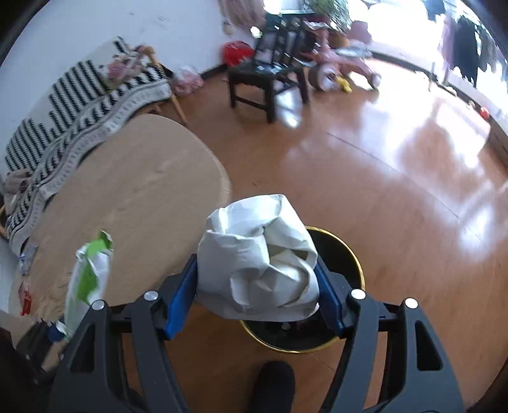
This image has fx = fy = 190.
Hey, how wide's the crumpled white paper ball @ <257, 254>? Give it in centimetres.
About 5.8 centimetres.
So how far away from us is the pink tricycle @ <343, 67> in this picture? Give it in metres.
About 1.136 metres.
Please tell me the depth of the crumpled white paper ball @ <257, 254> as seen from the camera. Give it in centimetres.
About 7.7 centimetres.
